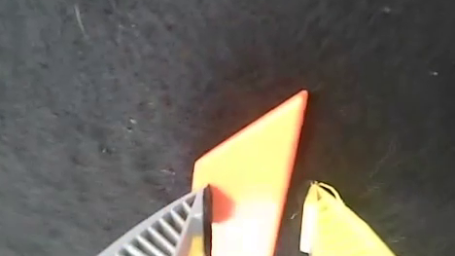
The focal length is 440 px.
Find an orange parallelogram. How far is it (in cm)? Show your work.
Position in the image: (256, 171)
Endpoints: (193, 184), (285, 205)
Apparent size = sqrt((285 - 193)^2 + (205 - 184)^2) = 94 px
True size ≈ 2.8 cm
Depth = focal length * true size / apparent size = 440 * 2.8 / 94 = 13.1 cm
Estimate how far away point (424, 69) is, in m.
0.110
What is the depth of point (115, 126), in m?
0.128
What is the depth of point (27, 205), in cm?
14.3
